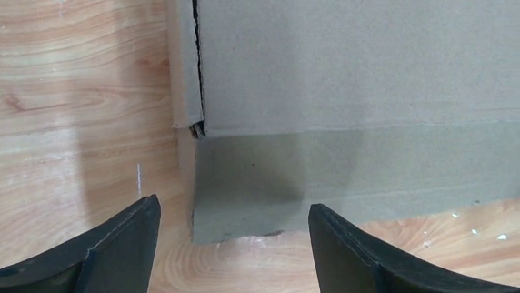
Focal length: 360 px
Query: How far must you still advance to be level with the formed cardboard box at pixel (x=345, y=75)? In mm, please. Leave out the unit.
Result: 25
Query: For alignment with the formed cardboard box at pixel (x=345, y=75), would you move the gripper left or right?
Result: right
